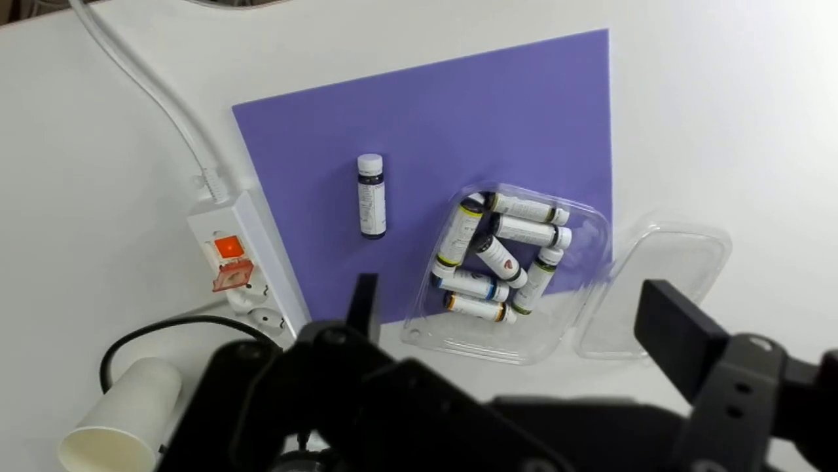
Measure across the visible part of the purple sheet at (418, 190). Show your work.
Actual size ~ 32.4 cm
Edge pixels: (275, 221), (609, 151)
Size in the image = sqrt((609 - 275)**2 + (221 - 151)**2) = 341 px
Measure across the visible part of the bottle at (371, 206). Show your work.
Actual size ~ 8.1 cm
Edge pixels: (370, 153), (373, 238)
Size in the image = sqrt((373 - 370)**2 + (238 - 153)**2) = 85 px
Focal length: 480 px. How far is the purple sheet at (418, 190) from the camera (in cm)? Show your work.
Distance from the camera = focal length * actual size / size in the image = 480 * 32.4 / 341 = 45.6 cm
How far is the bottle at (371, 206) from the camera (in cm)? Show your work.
Distance from the camera = focal length * actual size / size in the image = 480 * 8.1 / 85 = 45.7 cm
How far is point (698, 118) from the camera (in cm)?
43.9
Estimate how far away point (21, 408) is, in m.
0.570
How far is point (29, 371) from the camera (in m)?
0.543
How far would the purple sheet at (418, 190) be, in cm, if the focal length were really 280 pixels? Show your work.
Distance from the camera = focal length * actual size / size in the image = 280 * 32.4 / 341 = 26.6 cm
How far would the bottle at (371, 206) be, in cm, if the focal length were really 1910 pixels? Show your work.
Distance from the camera = focal length * actual size / size in the image = 1910 * 8.1 / 85 = 182.0 cm
